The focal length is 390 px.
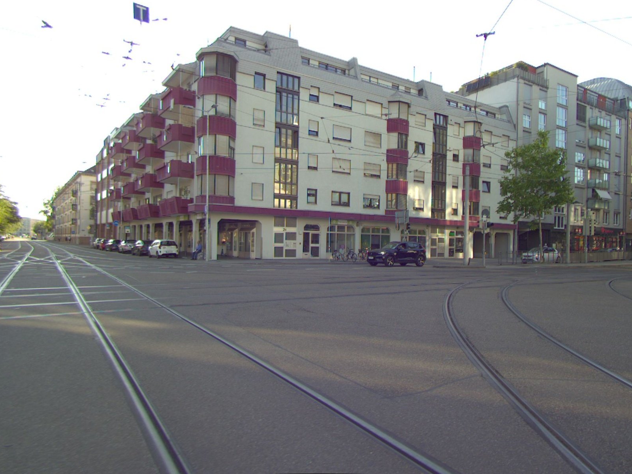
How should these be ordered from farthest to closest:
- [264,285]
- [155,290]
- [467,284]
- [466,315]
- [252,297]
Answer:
[467,284] > [264,285] > [155,290] > [252,297] > [466,315]

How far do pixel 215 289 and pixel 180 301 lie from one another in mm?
2144

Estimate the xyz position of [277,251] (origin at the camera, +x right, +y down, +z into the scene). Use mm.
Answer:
(-3119, 1146, 31328)

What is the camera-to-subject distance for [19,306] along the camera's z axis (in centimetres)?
814

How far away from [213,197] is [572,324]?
24.4 m

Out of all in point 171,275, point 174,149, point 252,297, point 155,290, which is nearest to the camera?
point 252,297

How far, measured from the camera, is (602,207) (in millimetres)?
58357

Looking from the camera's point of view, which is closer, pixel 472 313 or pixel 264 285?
pixel 472 313

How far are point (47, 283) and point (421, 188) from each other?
33.7 metres

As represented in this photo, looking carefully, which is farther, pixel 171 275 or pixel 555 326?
pixel 171 275

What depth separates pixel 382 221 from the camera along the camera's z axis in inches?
1445

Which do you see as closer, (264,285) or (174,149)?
(264,285)

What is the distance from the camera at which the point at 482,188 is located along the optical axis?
145ft

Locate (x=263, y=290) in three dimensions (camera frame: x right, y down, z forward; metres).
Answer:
(-1.48, 1.46, 10.98)

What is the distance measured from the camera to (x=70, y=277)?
13.7 meters

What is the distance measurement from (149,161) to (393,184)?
2326 cm

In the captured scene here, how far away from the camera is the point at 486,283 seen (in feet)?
45.0

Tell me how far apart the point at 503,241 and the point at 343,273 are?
1466 inches

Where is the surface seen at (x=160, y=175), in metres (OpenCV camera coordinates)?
(-12.99, -4.91, 32.65)

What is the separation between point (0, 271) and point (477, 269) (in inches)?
862

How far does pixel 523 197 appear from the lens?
2836 cm

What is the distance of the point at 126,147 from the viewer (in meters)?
49.5

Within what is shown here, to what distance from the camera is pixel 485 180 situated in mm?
44870
